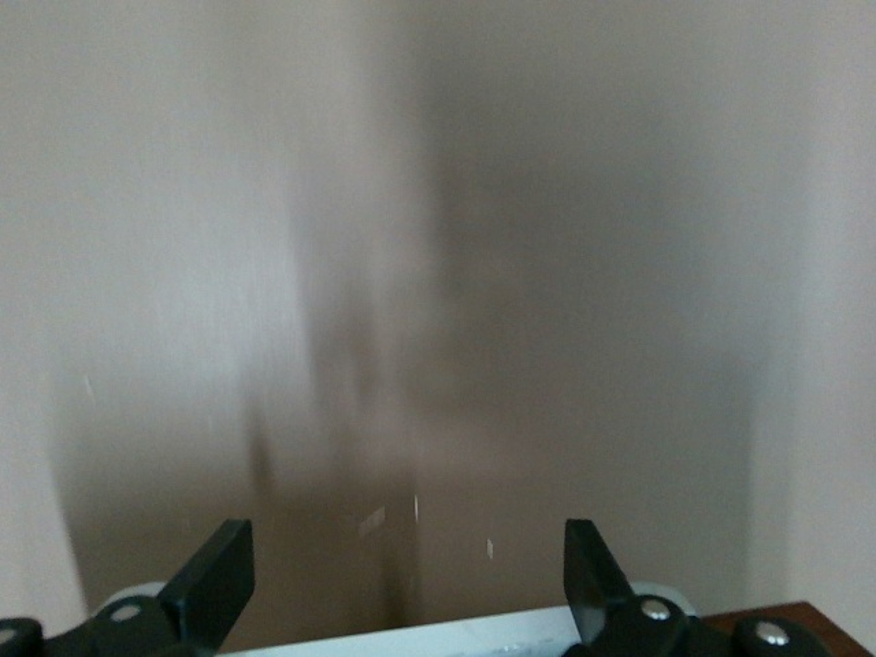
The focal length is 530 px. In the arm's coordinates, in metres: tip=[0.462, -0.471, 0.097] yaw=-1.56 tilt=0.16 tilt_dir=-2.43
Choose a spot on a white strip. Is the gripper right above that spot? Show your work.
White strip: pixel (411, 637)
Where the gripper would land: (400, 416)
Offset right in the picture ≈ -0.001 m
Offset up in the picture ≈ -0.017 m
Picture right, in the arm's axes = (cos(yaw), sin(yaw)) = (cos(-1.56), sin(-1.56)) = (0.011, -1.000)
Picture up, in the arm's axes = (-sin(yaw), cos(yaw)) = (1.000, 0.011)
Move = offset right × picture right + offset up × picture up = -0.001 × (0.011, -1.000) + (-0.017) × (1.000, 0.011) = (-0.017, 0.001) m
Target = tip + move = (0.462, -0.471) + (-0.017, 0.001) = (0.445, -0.470) m
Distance to move = √((-0.017)² + 0.001²) = 0.017 m
Lined up (within 0.02 m)? 0.017 < 0.02, so yes
